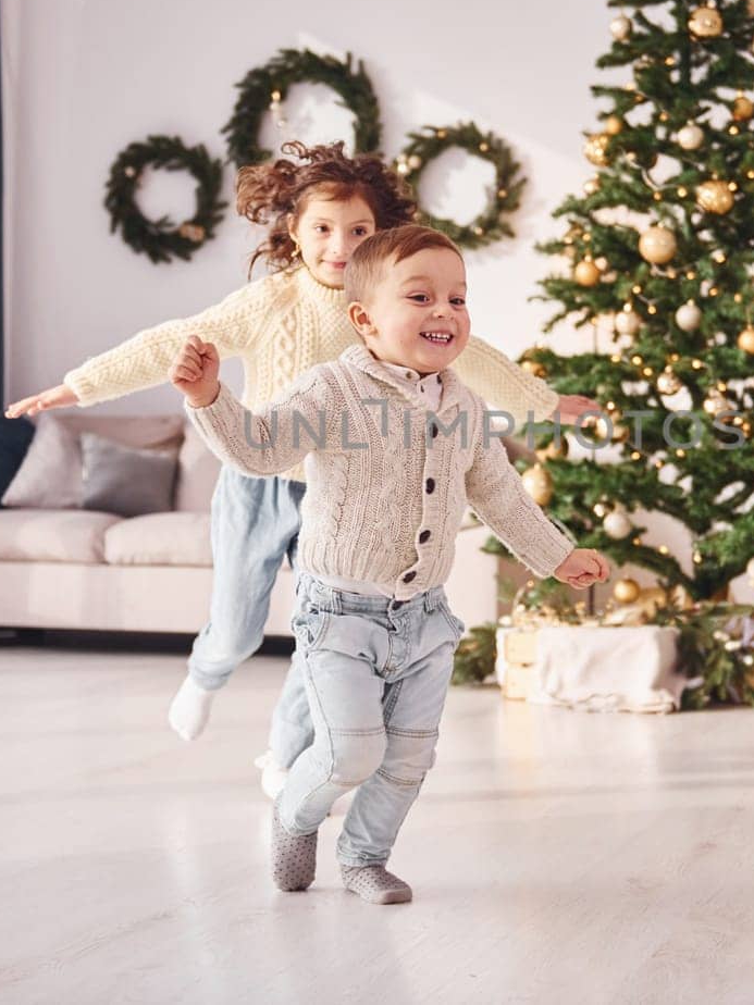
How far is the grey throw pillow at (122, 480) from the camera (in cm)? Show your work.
Edge pixels: (80, 475), (178, 475)
Actual size ≈ 31.6 cm
Size in pixels = 178 - 80 = 98 px
Focal length ≈ 1740 px
Depth = focal length · actual size / size in pixels = 1740 · 31.6 / 98 = 561.1 cm
